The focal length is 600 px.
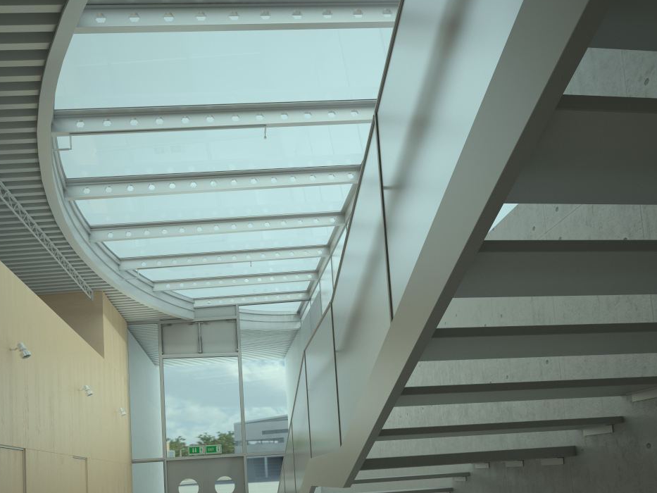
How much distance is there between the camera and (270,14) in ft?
21.3

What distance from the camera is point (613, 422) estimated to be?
333 centimetres

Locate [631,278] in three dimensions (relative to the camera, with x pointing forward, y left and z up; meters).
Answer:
(2.30, -1.14, -0.12)

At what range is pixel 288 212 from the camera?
11.3 metres

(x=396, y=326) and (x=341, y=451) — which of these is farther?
(x=341, y=451)

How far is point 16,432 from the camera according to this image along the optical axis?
21.7ft

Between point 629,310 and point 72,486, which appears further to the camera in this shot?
point 72,486

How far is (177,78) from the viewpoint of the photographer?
736 centimetres

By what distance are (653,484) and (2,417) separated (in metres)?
6.25

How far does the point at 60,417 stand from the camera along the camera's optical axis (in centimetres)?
840

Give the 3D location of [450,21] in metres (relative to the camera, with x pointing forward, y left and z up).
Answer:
(2.06, -0.37, 0.65)

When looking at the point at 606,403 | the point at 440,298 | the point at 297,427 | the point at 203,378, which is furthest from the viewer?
the point at 203,378

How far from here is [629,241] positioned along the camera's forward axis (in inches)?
80.0

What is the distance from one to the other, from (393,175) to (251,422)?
13217mm

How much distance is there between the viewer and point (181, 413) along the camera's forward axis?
48.0 feet

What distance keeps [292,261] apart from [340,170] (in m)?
4.32

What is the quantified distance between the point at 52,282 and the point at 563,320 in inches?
404

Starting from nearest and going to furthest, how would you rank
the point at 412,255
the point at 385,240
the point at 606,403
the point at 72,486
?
the point at 412,255 → the point at 385,240 → the point at 606,403 → the point at 72,486

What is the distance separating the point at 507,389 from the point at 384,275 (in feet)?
2.66

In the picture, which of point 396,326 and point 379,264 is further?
point 379,264

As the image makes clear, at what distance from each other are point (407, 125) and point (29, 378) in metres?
6.64

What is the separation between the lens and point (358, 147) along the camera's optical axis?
9.41 metres

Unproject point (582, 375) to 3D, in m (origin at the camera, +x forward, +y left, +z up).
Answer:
(3.79, -1.64, -0.80)
